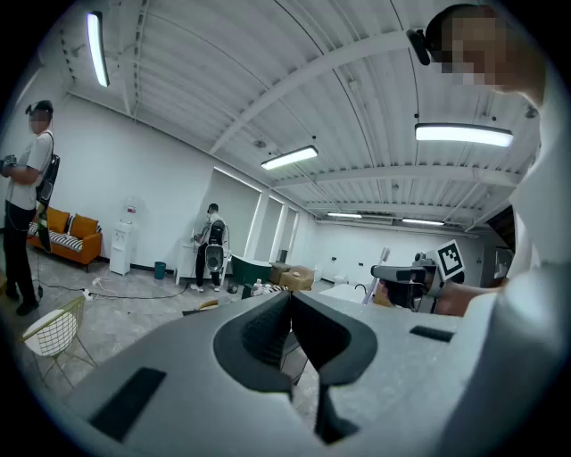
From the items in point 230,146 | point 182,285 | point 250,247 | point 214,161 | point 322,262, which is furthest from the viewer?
point 322,262

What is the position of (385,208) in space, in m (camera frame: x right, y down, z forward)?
(2.672, -0.501, 3.180)

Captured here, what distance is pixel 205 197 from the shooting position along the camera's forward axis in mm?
2710

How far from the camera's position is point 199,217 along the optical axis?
2.644m

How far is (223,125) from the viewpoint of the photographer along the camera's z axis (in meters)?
1.805

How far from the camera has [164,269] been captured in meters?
1.886

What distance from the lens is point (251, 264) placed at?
9.764 feet

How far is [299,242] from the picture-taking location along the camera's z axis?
502.5cm

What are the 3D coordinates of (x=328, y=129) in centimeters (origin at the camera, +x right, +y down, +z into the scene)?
(56.7, -133.6, 158.0)

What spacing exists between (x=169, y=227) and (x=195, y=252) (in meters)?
0.785

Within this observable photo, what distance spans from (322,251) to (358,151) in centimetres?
416.2

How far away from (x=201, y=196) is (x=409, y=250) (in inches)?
243.13

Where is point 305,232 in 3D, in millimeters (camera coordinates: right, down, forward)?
(706, 224, 5227)

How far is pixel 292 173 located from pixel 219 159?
5.500 feet

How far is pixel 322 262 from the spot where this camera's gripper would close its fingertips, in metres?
5.520

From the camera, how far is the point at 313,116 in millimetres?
1422

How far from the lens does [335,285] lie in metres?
4.457

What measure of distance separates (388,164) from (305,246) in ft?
13.158

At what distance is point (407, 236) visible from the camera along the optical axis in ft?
11.990

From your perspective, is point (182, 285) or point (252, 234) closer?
point (182, 285)

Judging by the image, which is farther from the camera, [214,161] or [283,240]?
[283,240]

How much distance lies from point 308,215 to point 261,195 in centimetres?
208.1

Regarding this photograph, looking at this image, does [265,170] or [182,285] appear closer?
[182,285]

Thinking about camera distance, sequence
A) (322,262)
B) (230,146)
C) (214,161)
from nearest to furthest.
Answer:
(230,146) → (214,161) → (322,262)

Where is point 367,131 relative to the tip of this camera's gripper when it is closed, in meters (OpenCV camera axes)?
(1.033, -1.302, 1.287)

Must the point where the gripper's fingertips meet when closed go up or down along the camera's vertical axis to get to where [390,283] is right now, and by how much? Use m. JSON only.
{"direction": "down", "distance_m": 0.065}

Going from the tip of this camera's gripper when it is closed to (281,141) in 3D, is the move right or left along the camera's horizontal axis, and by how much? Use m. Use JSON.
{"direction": "left", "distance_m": 0.109}
